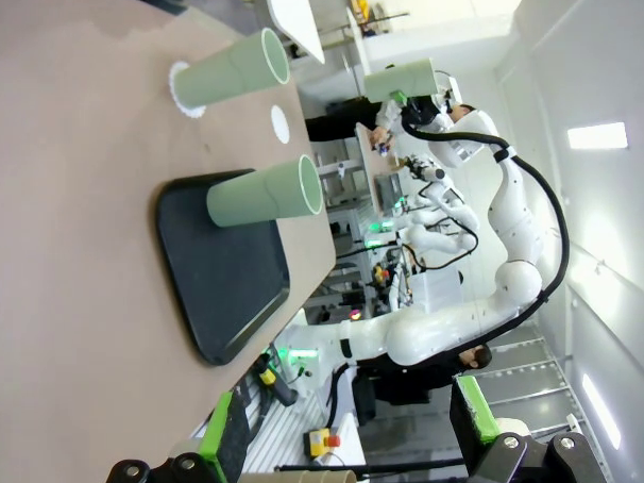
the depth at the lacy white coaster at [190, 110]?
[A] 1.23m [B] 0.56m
B
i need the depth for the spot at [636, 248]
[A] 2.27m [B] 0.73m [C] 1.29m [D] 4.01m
A
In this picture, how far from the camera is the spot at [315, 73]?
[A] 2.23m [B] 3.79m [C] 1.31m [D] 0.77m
B
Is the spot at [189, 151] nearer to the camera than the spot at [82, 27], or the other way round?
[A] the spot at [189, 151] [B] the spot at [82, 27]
B
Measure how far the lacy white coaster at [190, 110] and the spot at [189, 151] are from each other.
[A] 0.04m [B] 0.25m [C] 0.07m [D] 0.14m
C
